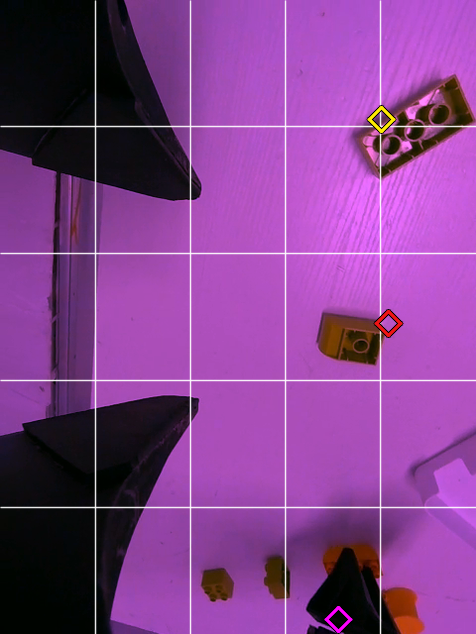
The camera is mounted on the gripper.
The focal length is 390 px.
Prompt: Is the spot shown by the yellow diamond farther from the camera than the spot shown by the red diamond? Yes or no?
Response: No

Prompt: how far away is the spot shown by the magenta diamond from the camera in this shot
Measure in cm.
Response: About 36.1 cm

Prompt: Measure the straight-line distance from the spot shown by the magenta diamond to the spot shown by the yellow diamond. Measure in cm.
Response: About 43.2 cm

